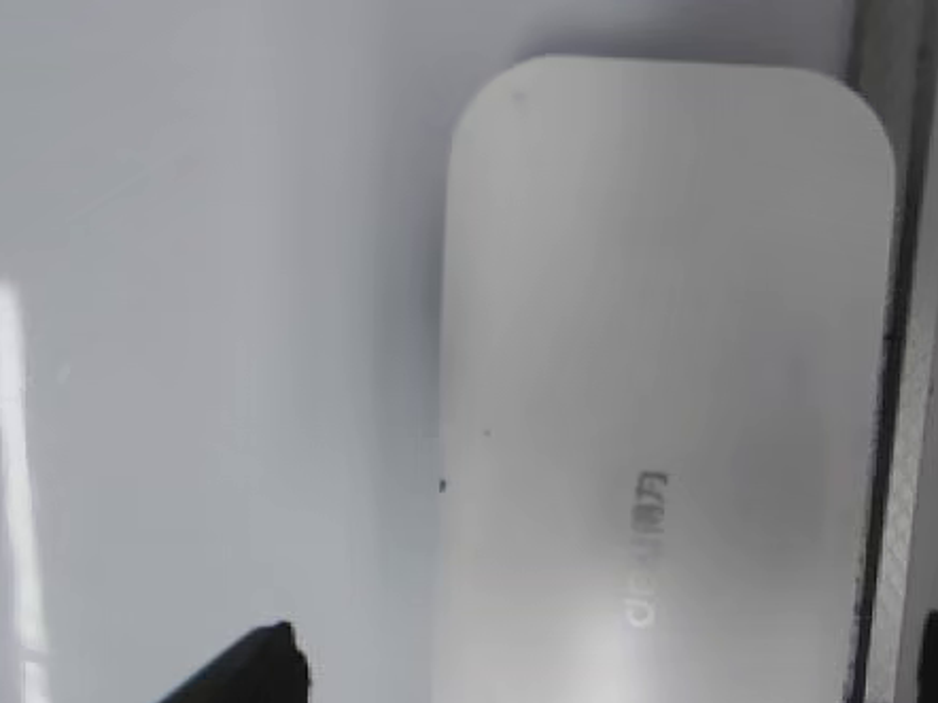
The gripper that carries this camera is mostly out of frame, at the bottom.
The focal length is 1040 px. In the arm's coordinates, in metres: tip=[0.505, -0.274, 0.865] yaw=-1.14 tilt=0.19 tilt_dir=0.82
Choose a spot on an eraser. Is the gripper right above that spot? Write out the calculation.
Eraser: pixel (656, 498)
Going straight down, the gripper lands at: (620, 590)
Error right in the picture ≈ 0.005 m
Error up in the picture ≈ 0.014 m
Picture right, in the arm's axes = (cos(yaw), sin(yaw)) = (cos(-1.14), sin(-1.14)) = (0.418, -0.909)
Picture up, in the arm's axes = (-sin(yaw), cos(yaw)) = (0.909, 0.418)
Move = error right · picture right + error up · picture up = 0.005 · (0.418, -0.909) + 0.014 · (0.909, 0.418) = (0.015, 0.001) m
New position = tip + move = (0.505, -0.274) + (0.015, 0.001) = (0.520, -0.273) m
Length of the move = √(0.015² + 0.001²) = 0.015 m
Lined up (within 0.02 m)? 0.015 < 0.02, so yes
